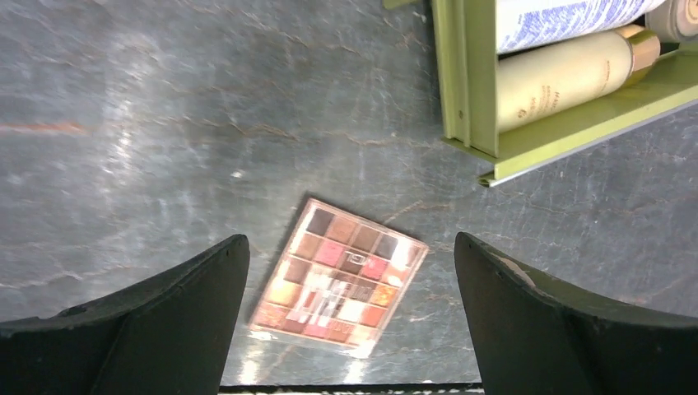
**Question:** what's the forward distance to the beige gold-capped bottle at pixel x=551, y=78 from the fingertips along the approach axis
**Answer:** 10.4cm

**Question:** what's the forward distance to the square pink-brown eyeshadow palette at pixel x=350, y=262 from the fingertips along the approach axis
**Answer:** 4.8cm

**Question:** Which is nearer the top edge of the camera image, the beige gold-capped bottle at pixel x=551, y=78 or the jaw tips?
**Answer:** the beige gold-capped bottle at pixel x=551, y=78

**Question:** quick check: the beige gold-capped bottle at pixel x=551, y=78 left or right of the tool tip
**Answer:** right

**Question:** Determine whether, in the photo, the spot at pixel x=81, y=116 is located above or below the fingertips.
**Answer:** above

